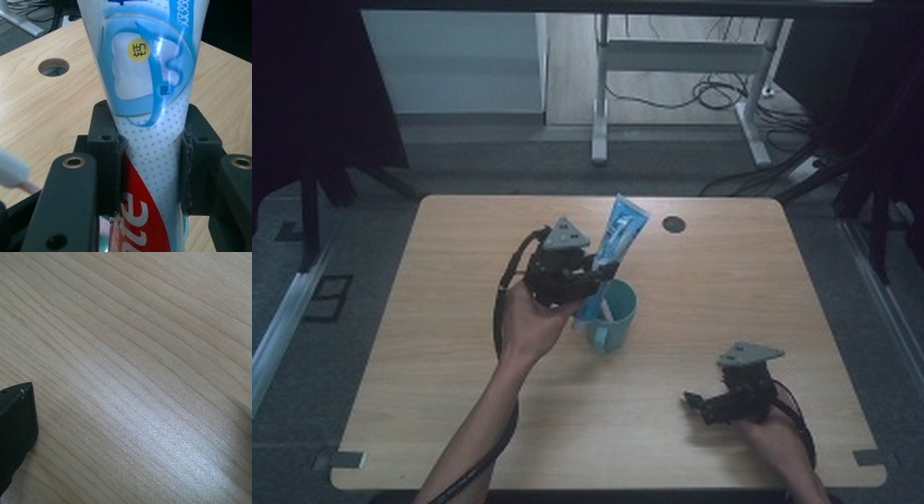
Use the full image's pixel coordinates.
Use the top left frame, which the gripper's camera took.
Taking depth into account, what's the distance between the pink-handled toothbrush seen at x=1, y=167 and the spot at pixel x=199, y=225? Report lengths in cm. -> 21.7 cm.
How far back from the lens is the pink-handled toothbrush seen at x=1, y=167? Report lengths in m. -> 0.134 m.
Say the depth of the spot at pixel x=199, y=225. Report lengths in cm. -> 28.0 cm.
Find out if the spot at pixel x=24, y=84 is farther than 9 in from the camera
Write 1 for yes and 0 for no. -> 1
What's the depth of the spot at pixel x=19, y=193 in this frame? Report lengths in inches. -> 11.4 in.
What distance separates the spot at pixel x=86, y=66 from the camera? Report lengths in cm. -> 43.9 cm.
